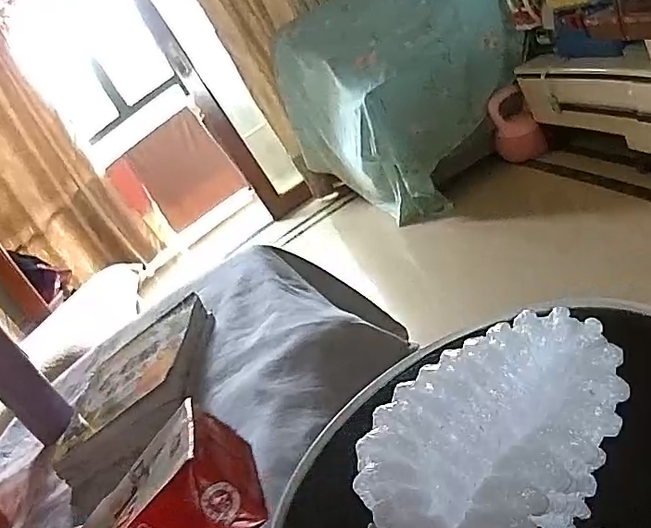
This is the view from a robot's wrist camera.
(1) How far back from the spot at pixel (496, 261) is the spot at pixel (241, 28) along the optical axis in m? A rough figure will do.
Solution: 1.0 m
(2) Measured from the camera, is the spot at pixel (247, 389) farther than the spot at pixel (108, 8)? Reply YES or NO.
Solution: NO
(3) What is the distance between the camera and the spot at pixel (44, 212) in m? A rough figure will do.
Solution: 3.3 m
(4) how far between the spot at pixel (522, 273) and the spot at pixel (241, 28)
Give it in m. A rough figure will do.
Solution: 1.7 m
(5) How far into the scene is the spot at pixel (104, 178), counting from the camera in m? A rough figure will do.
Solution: 3.4 m
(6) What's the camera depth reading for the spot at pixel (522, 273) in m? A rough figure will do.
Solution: 1.2 m
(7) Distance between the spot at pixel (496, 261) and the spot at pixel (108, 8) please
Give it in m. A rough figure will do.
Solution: 3.0 m
